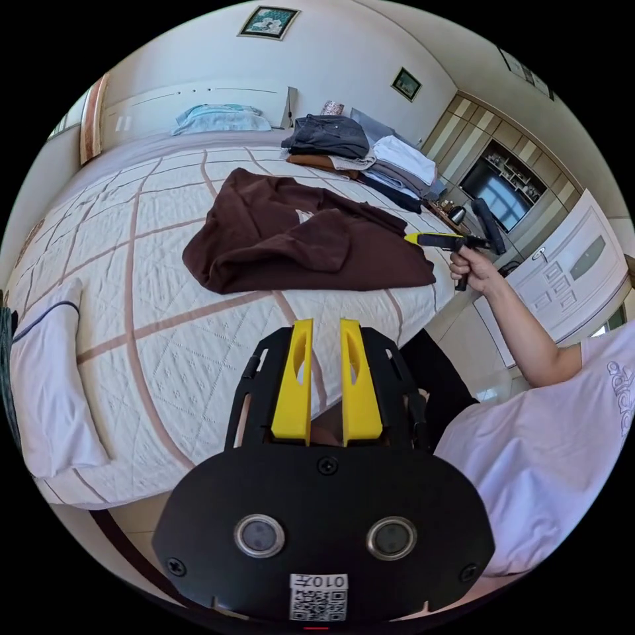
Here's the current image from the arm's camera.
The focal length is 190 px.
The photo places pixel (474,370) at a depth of 124.5 centimetres.
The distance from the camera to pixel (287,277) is 23.8 centimetres.
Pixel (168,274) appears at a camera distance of 18.5 centimetres.
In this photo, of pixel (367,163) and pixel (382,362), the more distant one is pixel (367,163).
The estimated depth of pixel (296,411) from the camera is 6.8 centimetres.
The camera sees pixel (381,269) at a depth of 31.8 centimetres.
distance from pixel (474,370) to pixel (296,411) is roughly 183.9 centimetres
